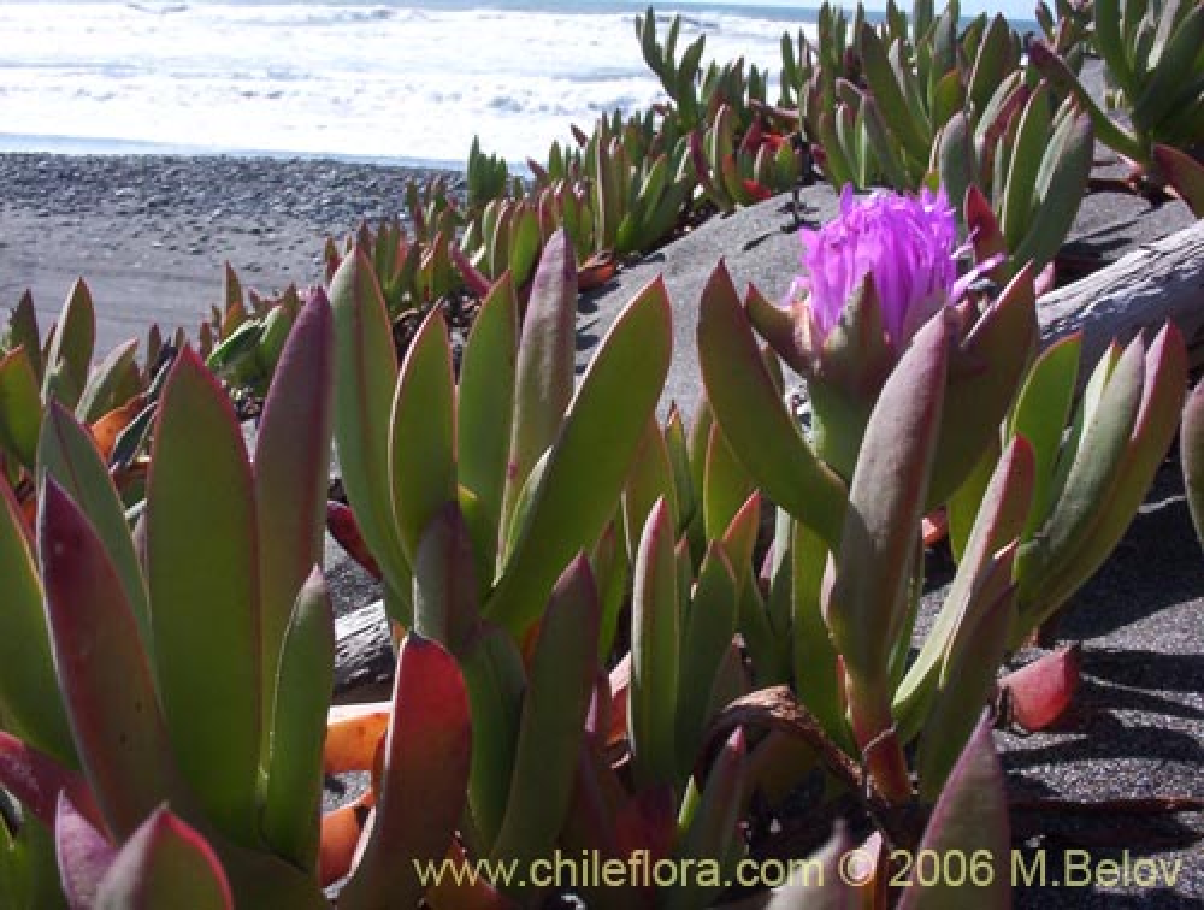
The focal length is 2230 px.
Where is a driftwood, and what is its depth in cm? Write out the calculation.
Location: (362, 656)
Endpoints: (359, 699), (369, 605)
Apparent size = √((369 - 359)² + (699 - 605)²) = 95 px
True size ≈ 2.3 cm
Depth = focal length × true size / apparent size = 2230 × 2.3 / 95 = 54.0 cm
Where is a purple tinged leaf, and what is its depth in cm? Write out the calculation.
Location: (205, 593)
Endpoints: (186, 347), (234, 838)
Apparent size = √((234 - 186)² + (838 - 347)²) = 493 px
True size ≈ 8.4 cm
Depth = focal length × true size / apparent size = 2230 × 8.4 / 493 = 38.0 cm
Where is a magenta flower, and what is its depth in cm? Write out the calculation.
Location: (884, 256)
Endpoints: (791, 299), (954, 232)
Apparent size = √((954 - 791)² + (299 - 232)²) = 176 px
True size ≈ 3.4 cm
Depth = focal length × true size / apparent size = 2230 × 3.4 / 176 = 43.1 cm
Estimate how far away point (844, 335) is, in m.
0.429
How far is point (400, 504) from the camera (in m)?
0.429
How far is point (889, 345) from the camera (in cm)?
43.1
